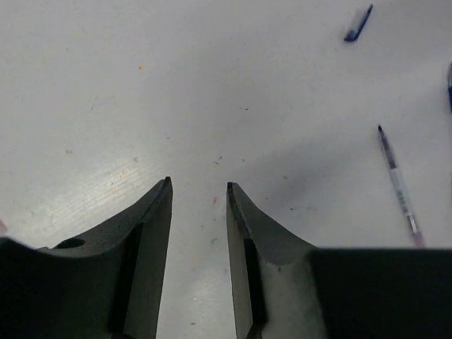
As seen in the photo, from the gripper the dark blue pen cap at (x=358, y=24) is off to the right.
To line up with the grey pen at (x=399, y=184), the gripper should sidestep right.
In this shot, the vertical image direction of the dark blue pen cap at (x=358, y=24) with respect to the grey pen at (x=399, y=184) is up.
